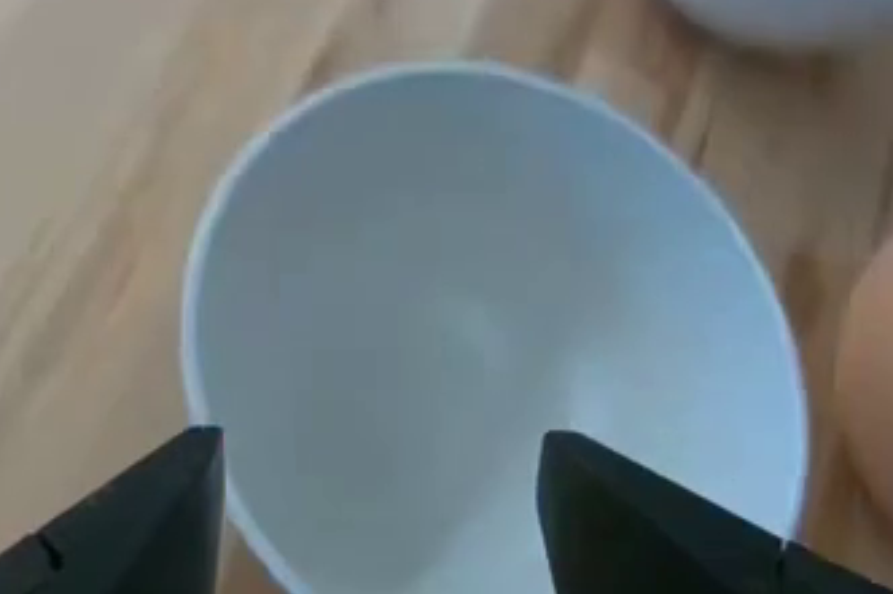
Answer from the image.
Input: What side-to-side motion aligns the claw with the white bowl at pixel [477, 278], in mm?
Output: right by 39 mm
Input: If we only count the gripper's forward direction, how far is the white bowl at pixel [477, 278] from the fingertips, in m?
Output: about 0.167 m
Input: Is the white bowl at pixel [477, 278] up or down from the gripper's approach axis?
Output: down
